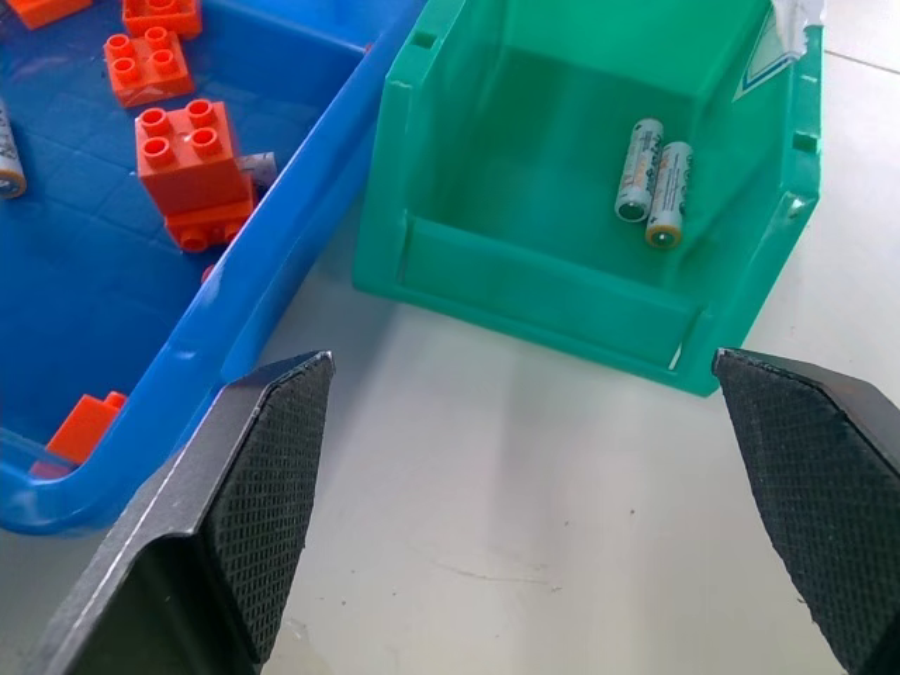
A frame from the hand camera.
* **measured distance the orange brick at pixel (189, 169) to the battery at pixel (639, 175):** 17.8 centimetres
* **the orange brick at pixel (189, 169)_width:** 3.2 centimetres
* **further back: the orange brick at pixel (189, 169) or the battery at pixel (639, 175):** the battery
